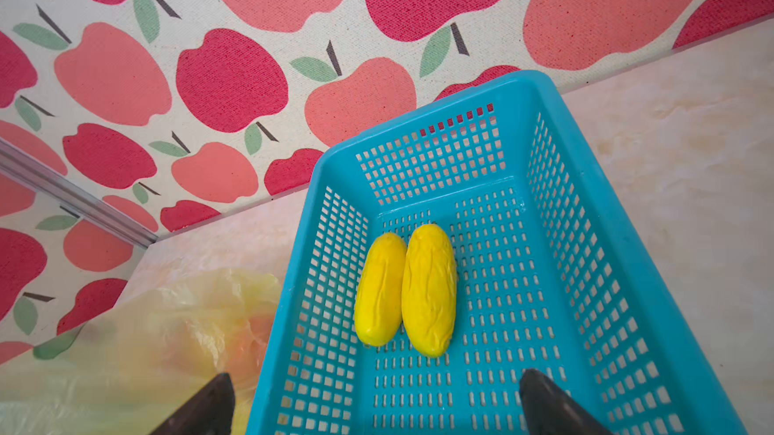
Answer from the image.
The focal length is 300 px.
How much should the hand move up or down, in its own frame, to line up with the plastic bag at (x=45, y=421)?
Options: down 0.118 meters | up 0.118 meters
down 0.118 meters
sideways + vertical offset from gripper axis to the basket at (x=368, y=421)
Options: left 0.007 meters, then down 0.193 meters | left 0.007 meters, then up 0.193 meters
left 0.007 meters, then down 0.193 meters
Would you say the plastic bag is left or right of the gripper?
Options: left | right
left
how far the long yellow fruit at (x=430, y=283) from gripper fingers
Options: 0.191 meters | 0.114 meters
0.191 meters
